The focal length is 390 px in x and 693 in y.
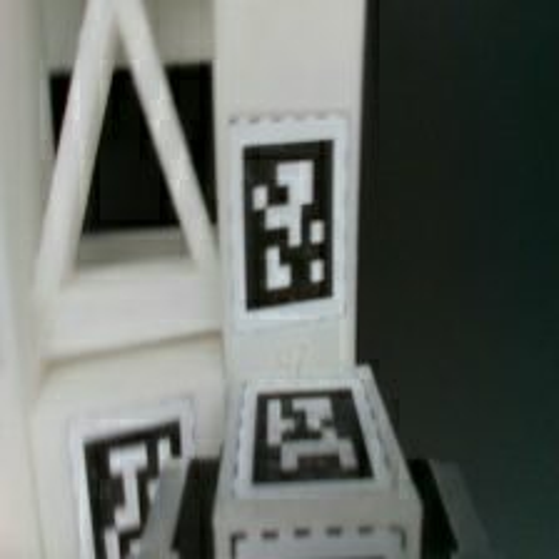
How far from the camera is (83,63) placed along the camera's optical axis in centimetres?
8.5

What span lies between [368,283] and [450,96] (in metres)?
0.060

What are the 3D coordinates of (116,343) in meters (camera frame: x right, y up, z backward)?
(-0.038, -0.009, -0.091)

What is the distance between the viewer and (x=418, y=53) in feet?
0.571

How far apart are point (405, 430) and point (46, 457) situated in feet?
0.531

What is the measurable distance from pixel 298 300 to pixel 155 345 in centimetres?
3.4

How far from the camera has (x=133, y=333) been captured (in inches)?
3.57

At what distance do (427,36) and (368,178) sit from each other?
4.3 cm

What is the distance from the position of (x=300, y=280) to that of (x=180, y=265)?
0.028 metres

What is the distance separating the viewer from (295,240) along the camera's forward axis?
0.088 meters

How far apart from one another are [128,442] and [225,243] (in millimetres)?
33

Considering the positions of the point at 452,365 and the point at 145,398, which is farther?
the point at 452,365

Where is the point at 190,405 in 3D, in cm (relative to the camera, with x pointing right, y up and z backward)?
(-2.1, -1.6, -8.8)

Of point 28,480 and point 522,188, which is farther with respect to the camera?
point 522,188

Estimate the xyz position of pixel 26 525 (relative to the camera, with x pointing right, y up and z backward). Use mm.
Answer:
(-56, -31, -86)

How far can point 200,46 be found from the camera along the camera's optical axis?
0.143 meters

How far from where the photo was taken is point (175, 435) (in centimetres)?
8.8

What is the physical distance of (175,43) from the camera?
0.142 meters

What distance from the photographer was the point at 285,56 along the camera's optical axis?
8.2 centimetres

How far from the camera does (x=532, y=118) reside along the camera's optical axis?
18.6cm
